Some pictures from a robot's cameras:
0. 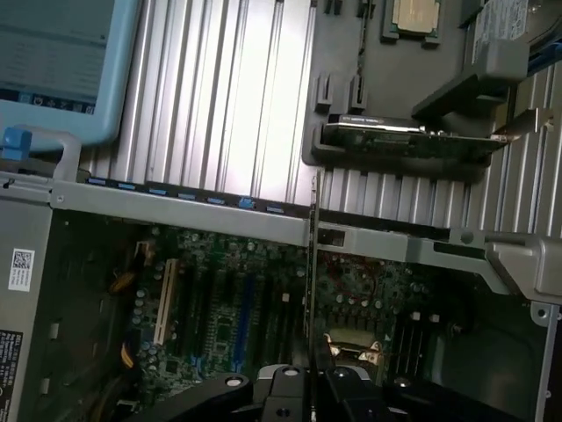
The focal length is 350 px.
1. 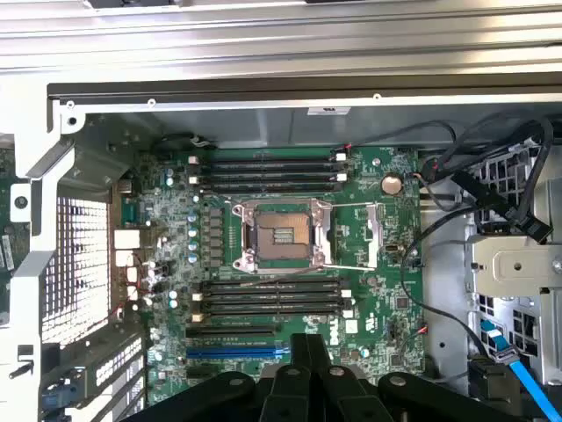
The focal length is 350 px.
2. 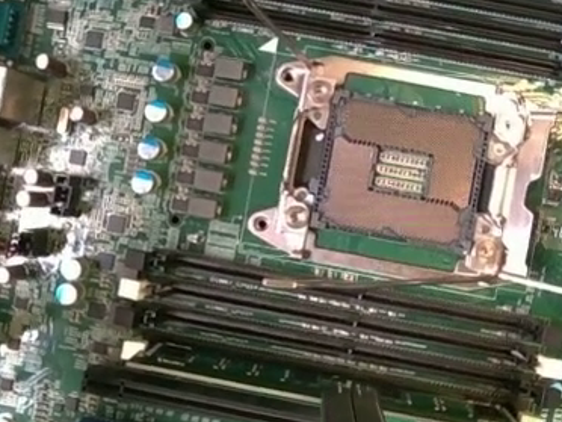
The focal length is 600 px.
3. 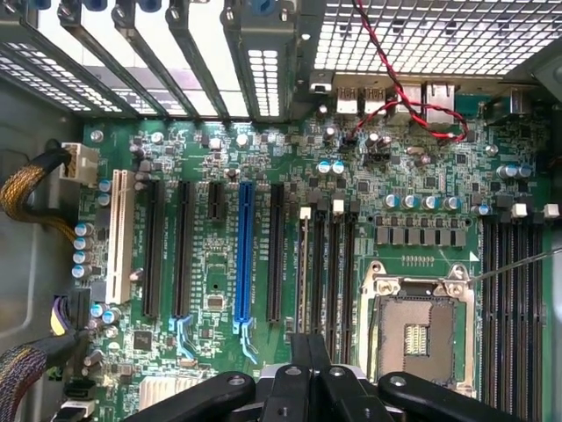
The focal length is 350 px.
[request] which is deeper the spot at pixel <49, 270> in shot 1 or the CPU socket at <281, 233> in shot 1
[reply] CPU socket at <281, 233> in shot 1
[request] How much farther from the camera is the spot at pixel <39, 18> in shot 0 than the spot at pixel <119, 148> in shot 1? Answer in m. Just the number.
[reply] 0.058
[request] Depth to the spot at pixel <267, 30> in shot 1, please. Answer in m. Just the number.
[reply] 0.379
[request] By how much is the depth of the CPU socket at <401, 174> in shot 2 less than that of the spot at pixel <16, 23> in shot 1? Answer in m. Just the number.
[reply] 0.166
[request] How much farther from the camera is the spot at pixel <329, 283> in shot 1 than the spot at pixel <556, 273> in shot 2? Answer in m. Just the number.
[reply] 0.138
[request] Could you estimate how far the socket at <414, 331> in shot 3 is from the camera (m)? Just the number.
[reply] 0.230
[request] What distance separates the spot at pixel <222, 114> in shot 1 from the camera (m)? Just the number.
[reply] 0.260
